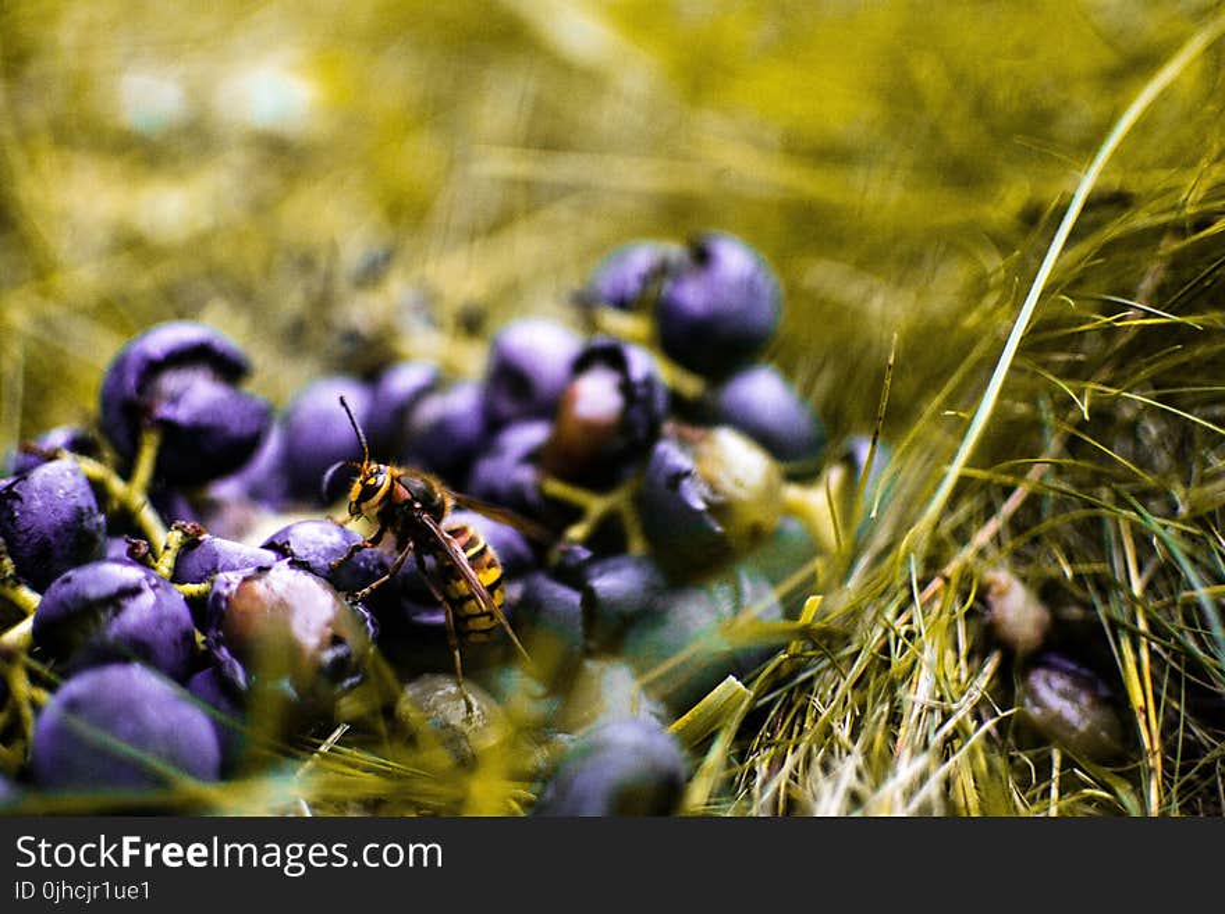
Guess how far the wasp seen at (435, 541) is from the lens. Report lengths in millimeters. That's 112 millimeters.
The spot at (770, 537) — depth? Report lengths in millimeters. I'd estimate 124 millimeters.
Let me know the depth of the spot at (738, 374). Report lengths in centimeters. The depth is 13.7 centimeters.
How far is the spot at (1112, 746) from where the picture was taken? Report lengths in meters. Roughly 0.113 meters.
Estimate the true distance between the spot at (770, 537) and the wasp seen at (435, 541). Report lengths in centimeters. It's about 3.1 centimeters.
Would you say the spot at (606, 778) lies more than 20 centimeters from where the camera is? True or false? false
